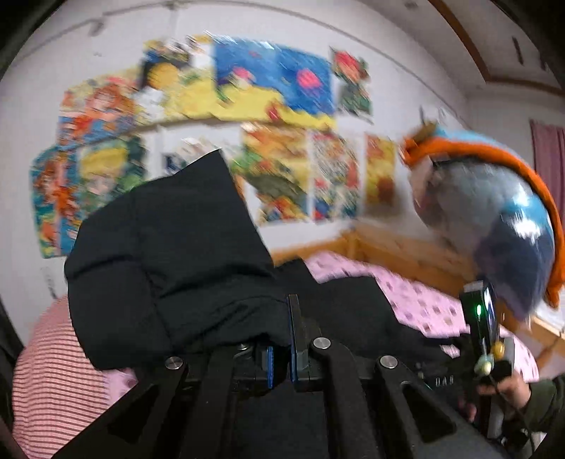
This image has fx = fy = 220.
Calculate the distance from the point at column 259, row 171 to the jacket at pixel column 169, row 254. Tell me briefly.

It comes to 23.5 in.

